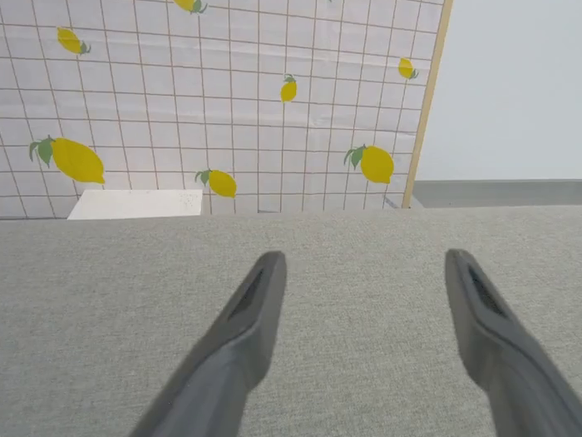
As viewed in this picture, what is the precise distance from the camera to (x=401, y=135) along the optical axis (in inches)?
34.11

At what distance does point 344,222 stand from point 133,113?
1.841 ft

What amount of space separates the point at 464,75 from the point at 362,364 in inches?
37.98

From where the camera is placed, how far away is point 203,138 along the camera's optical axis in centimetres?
82.2

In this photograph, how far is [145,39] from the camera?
0.72 meters

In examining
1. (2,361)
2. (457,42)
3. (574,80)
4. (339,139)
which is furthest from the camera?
(574,80)

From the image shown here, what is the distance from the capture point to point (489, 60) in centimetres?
97.3

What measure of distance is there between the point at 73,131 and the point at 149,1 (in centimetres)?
26.6

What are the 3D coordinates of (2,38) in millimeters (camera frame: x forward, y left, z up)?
(697, 449, 280)

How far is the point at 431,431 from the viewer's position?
0.19 meters

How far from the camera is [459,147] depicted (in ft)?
3.57

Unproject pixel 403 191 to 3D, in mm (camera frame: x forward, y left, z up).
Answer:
(935, -261, 63)

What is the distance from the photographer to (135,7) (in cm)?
70.0

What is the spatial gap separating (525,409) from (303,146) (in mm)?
808

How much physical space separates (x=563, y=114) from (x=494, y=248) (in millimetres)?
1004

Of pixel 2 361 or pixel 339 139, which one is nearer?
pixel 2 361

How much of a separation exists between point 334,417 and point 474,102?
1.03 metres

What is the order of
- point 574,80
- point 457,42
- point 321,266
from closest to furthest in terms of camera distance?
point 321,266
point 457,42
point 574,80

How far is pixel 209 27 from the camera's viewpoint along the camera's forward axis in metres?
0.73

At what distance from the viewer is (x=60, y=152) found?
803 mm

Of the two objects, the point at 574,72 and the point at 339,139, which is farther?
the point at 574,72

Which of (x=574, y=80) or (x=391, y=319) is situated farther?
(x=574, y=80)

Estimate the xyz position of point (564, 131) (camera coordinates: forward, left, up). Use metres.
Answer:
(1.107, -0.796, 0.259)
